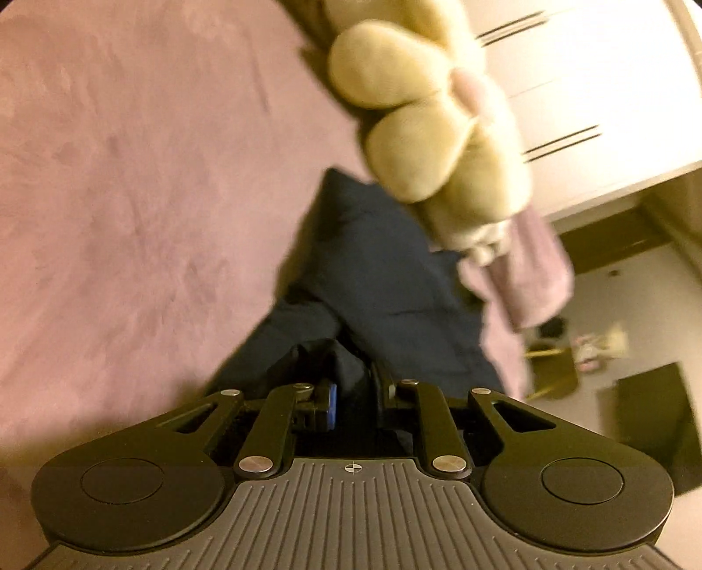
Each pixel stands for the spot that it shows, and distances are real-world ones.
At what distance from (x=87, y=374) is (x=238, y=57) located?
37.9 centimetres

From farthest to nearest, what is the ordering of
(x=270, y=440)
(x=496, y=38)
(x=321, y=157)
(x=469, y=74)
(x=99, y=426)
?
(x=496, y=38), (x=469, y=74), (x=321, y=157), (x=99, y=426), (x=270, y=440)

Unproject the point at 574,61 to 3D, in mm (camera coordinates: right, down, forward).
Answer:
(1380, -1414, 1278)

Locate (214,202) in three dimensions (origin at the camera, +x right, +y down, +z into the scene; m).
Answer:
(-0.110, -0.071, 0.242)

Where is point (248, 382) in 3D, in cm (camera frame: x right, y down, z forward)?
(-6.9, 6.2, 20.9)

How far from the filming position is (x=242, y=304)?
0.239 m

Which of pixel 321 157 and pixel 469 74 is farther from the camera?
pixel 469 74

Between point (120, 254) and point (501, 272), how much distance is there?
88.4cm

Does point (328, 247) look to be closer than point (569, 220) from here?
Yes

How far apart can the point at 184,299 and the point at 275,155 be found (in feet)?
0.640

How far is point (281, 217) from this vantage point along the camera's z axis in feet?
1.001

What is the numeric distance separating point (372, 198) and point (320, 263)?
0.399 feet

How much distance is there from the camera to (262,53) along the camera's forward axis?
35.6 cm

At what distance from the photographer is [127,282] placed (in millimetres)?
168

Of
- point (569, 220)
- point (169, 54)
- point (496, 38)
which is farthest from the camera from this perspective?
point (569, 220)

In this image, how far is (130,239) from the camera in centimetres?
17.5

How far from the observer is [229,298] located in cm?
23.1

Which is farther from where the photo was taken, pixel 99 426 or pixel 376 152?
pixel 376 152

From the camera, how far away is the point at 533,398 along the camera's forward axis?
2055 mm

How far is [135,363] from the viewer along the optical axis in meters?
0.159

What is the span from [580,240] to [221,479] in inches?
162.04

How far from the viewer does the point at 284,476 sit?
0.191 ft

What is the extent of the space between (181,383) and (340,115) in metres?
0.465
